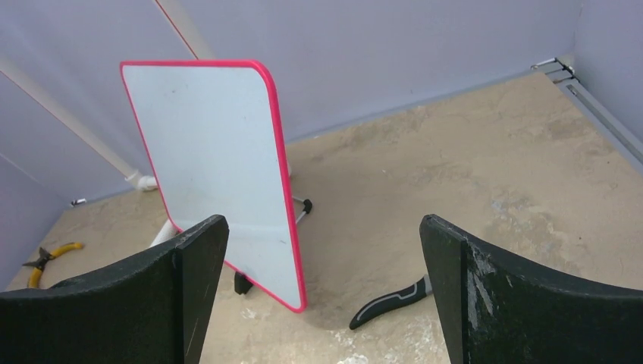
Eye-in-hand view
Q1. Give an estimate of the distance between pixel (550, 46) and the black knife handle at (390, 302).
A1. 51.9 centimeters

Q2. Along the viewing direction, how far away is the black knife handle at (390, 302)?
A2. 36.4 centimeters

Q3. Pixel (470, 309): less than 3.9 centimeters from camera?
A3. nope

